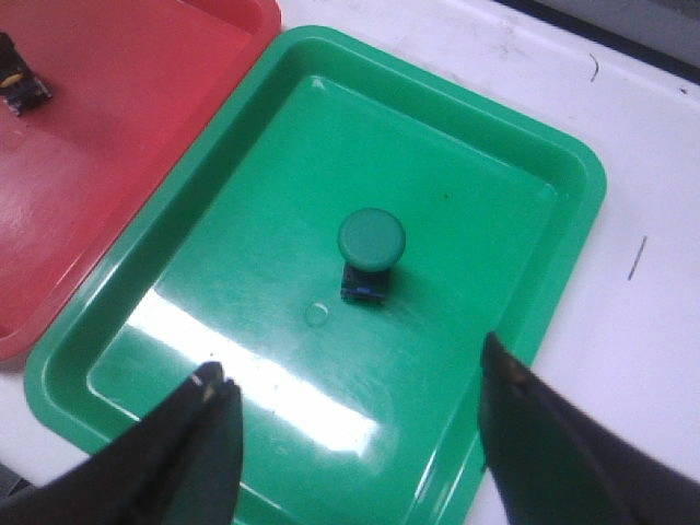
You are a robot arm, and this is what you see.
Input: Which way, left or right, should the green tray near <224, 272> be pushed, as seen from the camera, to bring it to the middle of the picture?
(1) right (2) left
Output: 1
Input: If the goal is to get the green tray near <224, 272> nearer the photo's vertical midline, should I tap its right or left side?
(1) left (2) right
Output: 1
